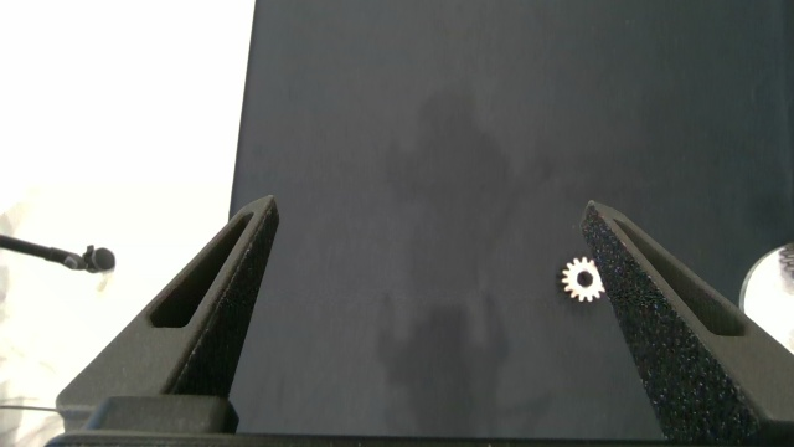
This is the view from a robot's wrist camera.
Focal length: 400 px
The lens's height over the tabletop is 43.1 cm.
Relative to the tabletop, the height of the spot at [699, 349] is 34.7 cm.
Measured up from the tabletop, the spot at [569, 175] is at 0.0 cm.
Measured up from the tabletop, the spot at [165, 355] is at 36.5 cm.
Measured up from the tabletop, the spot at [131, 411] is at 37.4 cm.
